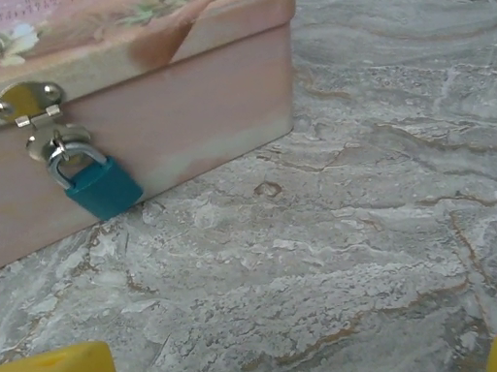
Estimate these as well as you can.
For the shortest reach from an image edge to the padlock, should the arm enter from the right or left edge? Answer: Left.
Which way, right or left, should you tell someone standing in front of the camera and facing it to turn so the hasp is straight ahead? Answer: Right.
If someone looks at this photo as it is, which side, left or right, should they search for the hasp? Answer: Left.
